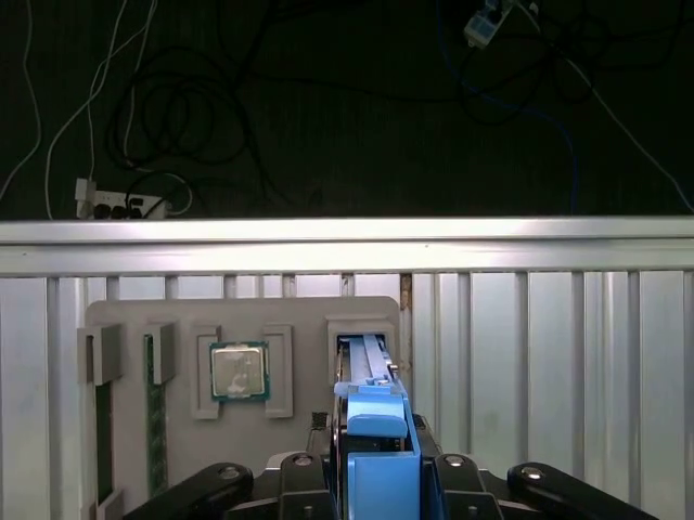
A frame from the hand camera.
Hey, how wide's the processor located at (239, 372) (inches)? approx. 1.4 in
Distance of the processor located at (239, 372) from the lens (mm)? approx. 272 mm
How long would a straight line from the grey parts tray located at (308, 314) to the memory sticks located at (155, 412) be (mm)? approx. 114 mm
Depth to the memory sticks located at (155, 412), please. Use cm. approx. 26.8 cm
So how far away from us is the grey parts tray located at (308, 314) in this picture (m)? approx. 0.286 m
